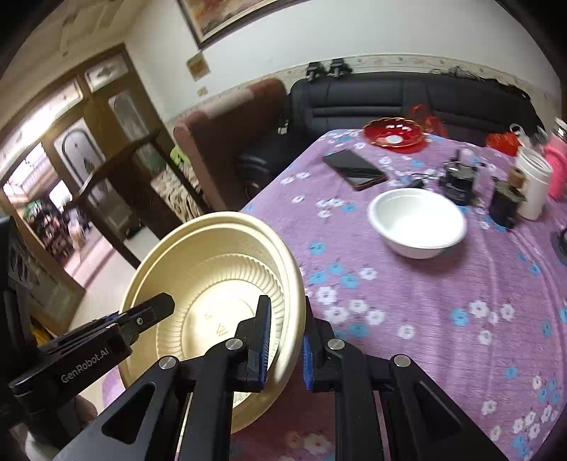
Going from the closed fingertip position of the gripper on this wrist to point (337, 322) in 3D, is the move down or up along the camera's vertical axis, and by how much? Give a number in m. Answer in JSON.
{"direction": "down", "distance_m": 0.050}

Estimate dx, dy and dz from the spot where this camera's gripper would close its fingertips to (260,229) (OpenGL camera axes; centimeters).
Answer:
(-1.3, 4.6, -0.1)

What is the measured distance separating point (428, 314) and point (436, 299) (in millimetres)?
20

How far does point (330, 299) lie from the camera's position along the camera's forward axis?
0.817 ft

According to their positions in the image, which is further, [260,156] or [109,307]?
[109,307]

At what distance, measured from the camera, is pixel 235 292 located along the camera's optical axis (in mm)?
158

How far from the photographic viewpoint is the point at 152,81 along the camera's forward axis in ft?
6.586

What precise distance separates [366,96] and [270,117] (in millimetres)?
720

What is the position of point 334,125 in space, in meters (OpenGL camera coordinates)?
(0.357, 0.781, -1.234)

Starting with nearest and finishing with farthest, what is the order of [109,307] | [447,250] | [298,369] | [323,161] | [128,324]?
[128,324], [298,369], [447,250], [323,161], [109,307]

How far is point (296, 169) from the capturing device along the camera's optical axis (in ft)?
1.529

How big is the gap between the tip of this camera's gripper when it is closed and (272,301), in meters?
0.014

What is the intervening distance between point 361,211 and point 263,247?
24.7 centimetres

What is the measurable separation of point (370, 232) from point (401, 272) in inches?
3.15

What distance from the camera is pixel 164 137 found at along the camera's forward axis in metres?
2.623

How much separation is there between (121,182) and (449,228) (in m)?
0.840

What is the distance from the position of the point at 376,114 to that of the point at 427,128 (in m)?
0.633

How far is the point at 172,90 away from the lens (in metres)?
2.037

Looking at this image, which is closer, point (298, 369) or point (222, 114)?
point (298, 369)

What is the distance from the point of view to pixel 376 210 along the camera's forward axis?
10.34 inches

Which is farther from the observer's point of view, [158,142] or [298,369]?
[158,142]

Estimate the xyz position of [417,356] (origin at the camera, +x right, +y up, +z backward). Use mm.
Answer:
(141, -114, -167)

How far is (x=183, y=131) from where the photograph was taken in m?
1.008

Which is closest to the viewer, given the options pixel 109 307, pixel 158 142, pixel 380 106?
pixel 158 142

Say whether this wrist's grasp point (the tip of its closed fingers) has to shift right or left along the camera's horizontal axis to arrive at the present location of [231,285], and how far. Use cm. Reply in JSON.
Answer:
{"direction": "left", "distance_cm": 3.8}

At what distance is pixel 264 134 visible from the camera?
4.699 ft

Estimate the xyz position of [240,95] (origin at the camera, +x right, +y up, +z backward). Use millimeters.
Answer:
(-261, 995, -1191)
